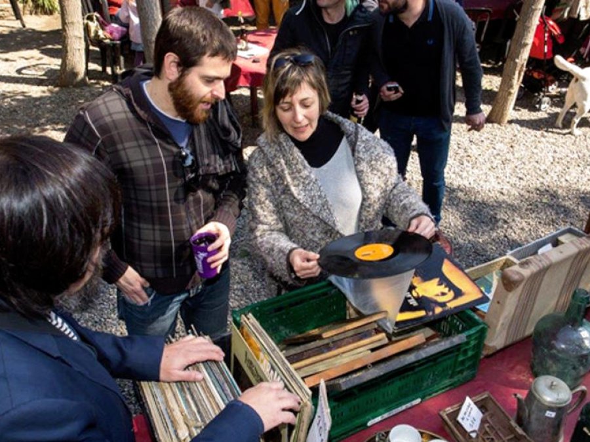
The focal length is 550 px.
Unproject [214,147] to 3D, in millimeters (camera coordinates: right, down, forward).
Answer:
(-324, -298, 2244)

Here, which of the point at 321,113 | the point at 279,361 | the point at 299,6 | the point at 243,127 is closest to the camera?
the point at 279,361

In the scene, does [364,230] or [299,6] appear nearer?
[364,230]

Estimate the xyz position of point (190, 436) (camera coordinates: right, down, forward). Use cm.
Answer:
(-27, 55, 143)

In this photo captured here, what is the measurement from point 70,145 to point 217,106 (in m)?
1.21

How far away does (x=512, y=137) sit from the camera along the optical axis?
6.85 m

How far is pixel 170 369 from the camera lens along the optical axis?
63.0 inches

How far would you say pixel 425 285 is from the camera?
2004 millimetres

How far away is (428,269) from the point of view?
6.85 feet

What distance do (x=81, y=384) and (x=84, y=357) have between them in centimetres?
8

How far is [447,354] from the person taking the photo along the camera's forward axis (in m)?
1.79

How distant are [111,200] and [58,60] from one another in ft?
29.9

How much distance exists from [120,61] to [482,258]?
20.0 ft

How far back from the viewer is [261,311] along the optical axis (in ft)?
6.24

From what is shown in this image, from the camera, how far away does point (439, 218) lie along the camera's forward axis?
4.48m

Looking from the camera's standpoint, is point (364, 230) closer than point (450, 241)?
Yes

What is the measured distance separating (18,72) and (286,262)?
8058 millimetres

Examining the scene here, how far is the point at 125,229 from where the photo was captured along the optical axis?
7.30 ft

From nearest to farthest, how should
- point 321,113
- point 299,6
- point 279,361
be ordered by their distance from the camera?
point 279,361
point 321,113
point 299,6

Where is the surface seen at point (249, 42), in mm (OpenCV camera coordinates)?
(-542, -2135, 6668)

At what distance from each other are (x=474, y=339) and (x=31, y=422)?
1385 mm

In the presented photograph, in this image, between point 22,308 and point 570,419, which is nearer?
point 22,308

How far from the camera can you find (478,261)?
180 inches
